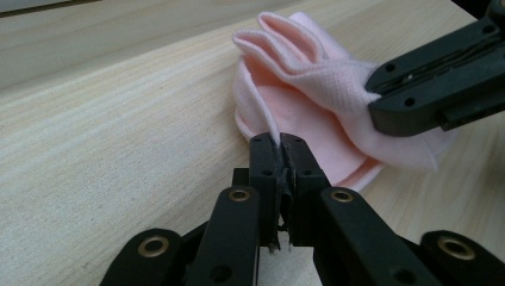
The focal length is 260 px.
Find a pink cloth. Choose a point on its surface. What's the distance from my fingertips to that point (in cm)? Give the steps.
Where the fingertips would meet: pixel (274, 160), depth ≈ 11.4 cm
Pink cloth: pixel (301, 97), depth ≈ 11.1 cm
Forward = object depth − fingertip depth = 11.1 − 11.4 = -0.3 cm
Right of the fingertips ≈ 1.2 cm
Down from the fingertips ≈ -2.7 cm
Straight-line distance = √(forward² + right² + down²) = √((-0.3)² + 1.2² + (-2.7)²) = 3.0 cm
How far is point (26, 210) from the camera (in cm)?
8.2
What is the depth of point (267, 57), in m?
0.103
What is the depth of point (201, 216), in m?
0.098
